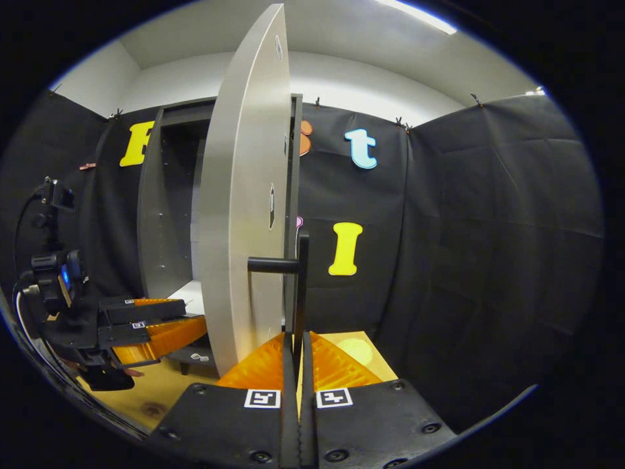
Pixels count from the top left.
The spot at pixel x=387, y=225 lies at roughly 117.6 centimeters from the camera.
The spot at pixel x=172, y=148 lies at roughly 46.7 centimeters from the camera.
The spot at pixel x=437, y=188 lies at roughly 95.7 centimeters from the camera.
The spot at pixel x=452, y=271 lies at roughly 82.2 centimeters from the camera.
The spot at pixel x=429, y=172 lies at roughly 102.0 centimeters from the camera.
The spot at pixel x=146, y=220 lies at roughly 39.4 centimeters from the camera.
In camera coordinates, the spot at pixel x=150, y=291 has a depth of 39.9 centimeters.
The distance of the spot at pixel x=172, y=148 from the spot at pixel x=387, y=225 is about 113.5 centimeters.
